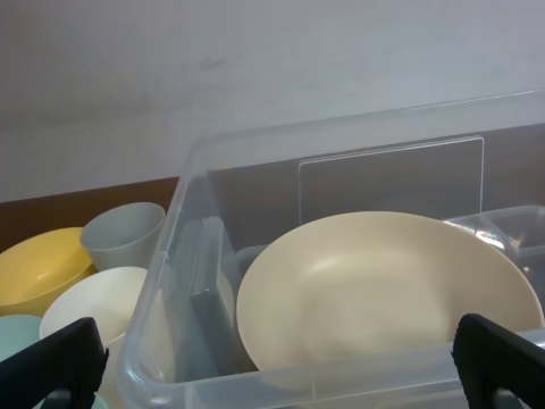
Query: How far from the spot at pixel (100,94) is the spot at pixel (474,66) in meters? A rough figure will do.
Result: I'd say 0.58 metres.
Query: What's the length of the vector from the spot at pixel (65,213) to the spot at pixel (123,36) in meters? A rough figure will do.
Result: I'd say 0.28 metres.
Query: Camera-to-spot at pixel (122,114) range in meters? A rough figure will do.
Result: Its depth is about 0.58 metres.
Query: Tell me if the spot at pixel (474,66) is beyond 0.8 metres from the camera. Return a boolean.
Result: false
